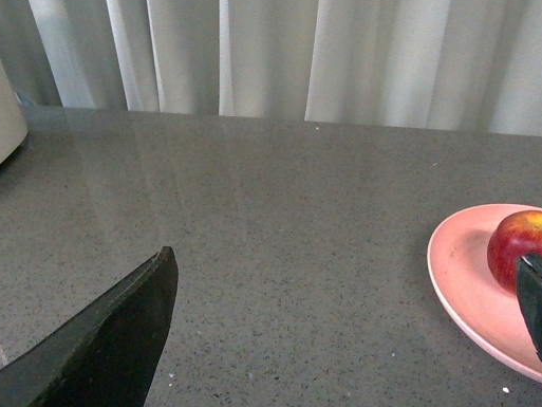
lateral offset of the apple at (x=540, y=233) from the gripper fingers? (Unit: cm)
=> 20.0 centimetres to the right
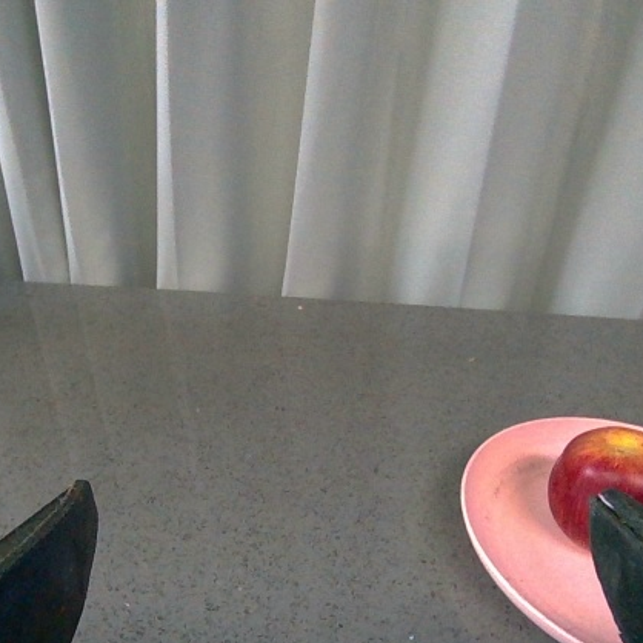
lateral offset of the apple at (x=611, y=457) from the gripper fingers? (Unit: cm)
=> 19.3 centimetres to the right
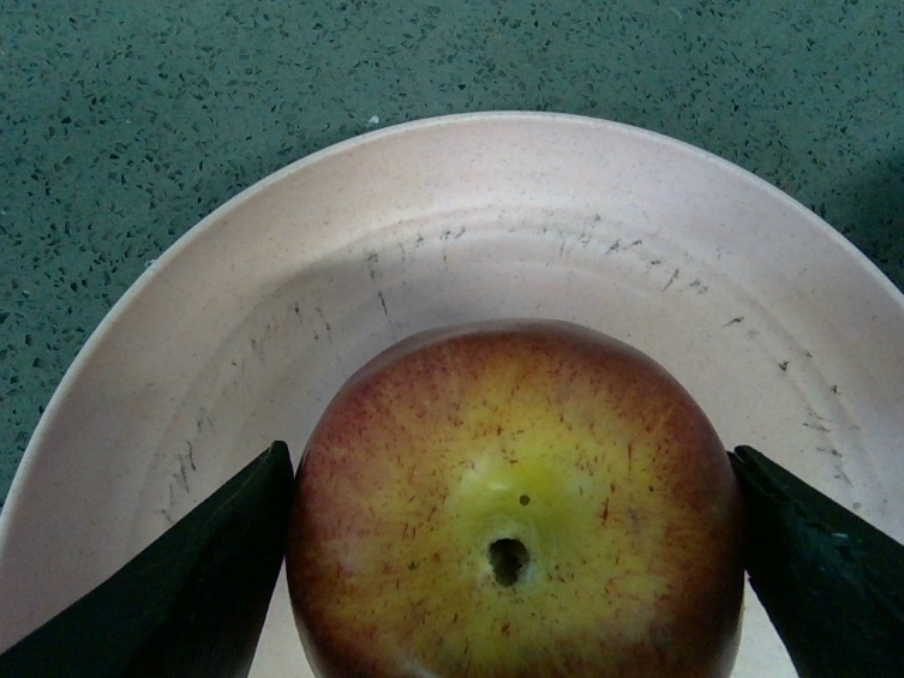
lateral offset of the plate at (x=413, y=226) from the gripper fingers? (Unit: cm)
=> 1.9 centimetres to the left
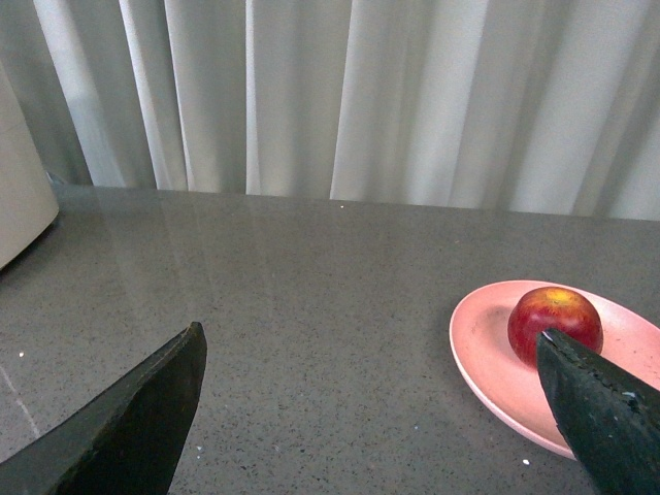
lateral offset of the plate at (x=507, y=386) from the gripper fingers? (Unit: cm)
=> 15.7 centimetres to the right
